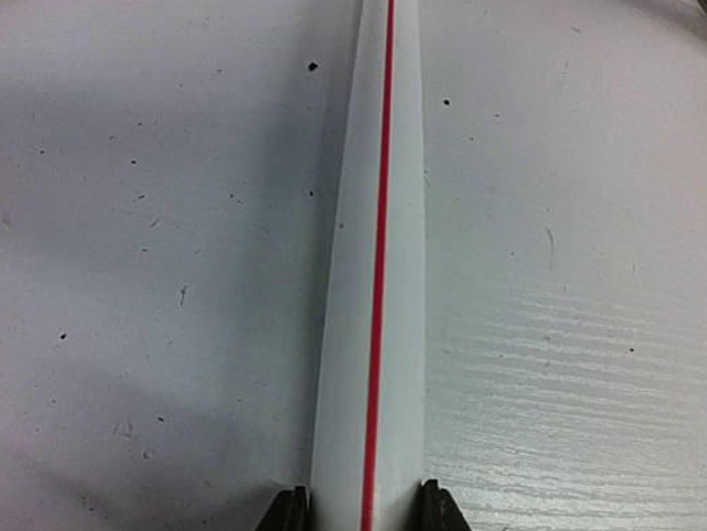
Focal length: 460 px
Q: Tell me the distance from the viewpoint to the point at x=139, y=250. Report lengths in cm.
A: ~14 centimetres
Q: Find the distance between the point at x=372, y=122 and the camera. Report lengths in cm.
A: ~16 centimetres
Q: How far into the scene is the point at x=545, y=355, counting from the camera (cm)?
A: ~12 centimetres
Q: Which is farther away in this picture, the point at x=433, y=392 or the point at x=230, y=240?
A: the point at x=230, y=240
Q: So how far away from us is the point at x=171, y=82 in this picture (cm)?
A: ~18 centimetres
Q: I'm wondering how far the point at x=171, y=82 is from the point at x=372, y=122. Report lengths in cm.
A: ~9 centimetres
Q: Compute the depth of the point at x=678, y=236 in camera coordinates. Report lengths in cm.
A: ~14 centimetres
